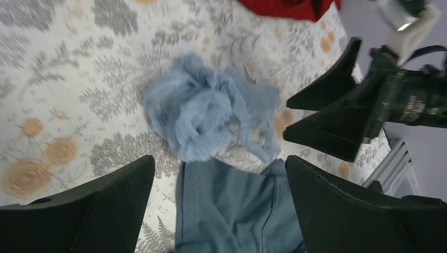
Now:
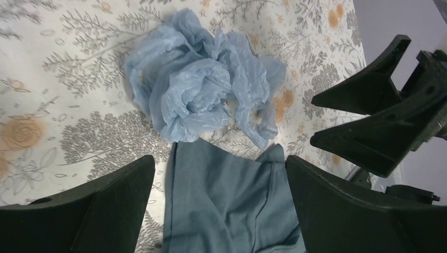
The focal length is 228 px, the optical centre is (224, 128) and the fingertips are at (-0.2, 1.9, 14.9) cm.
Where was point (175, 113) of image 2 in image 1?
[187, 135]
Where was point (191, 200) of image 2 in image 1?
[199, 210]
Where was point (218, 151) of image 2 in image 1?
[222, 165]
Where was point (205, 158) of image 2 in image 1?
[211, 171]
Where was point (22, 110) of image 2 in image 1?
[63, 133]
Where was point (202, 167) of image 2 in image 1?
[209, 179]
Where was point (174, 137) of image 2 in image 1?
[189, 157]
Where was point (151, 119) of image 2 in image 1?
[168, 142]
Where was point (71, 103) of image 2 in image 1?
[99, 126]
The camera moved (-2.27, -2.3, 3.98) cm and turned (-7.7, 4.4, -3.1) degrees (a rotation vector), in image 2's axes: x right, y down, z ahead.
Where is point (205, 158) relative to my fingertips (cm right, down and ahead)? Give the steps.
Same point in image 1: (211, 171)
Lens distortion: small
Corrected for the turn = (211, 171) rotated by (7.7, -4.4, 3.1) degrees = (192, 139)
Shift in y = 139 - 158 = -19 px
Pixels from centre = 139 - 128 = 11 px
Depth = (focal length * move down - pixels from centre * move ahead) / shift = (228 * (-2.3) - 11 * 3.98) / (-19) = (-524.4 - 43.78) / (-19) = -568.18 / (-19) = 29.9 cm
Right of the camera = (x - centre x) * depth / focal length = (205 - 224) * 29.9 / 228 = -2.5 cm
Down from the camera = (y - centre y) * depth / focal length = (158 - 128) * 29.9 / 228 = 3.9 cm
Offset = (right, down, depth) - fingertips = (-2.5, 3.9, 29.9) - (-0.2, 1.9, 14.9) = (-2.3, 2.0, 15.0) cm
Between the fingers? no
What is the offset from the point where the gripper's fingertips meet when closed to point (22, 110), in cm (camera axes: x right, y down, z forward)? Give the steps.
Same point in image 1: (63, 133)
Lens distortion: small
Corrected for the turn = (63, 133) rotated by (7.7, -4.4, 3.1) degrees = (34, 92)
Shift in y = 92 - 110 = -18 px
Pixels from centre = 92 - 128 = -36 px
Depth = (focal length * move down - pixels from centre * move ahead) / shift = (228 * (-2.3) - (-36) * 3.98) / (-18) = (-524.4 - (-143.28)) / (-18) = -381.12 / (-18) = 21.2 cm
Right of the camera: about -19.1 cm
Down from the camera: about -1.7 cm
Offset = (right, down, depth) - fingertips = (-19.1, -1.7, 21.2) - (-0.2, 1.9, 14.9) = (-18.9, -3.6, 6.3) cm
Between the fingers? no
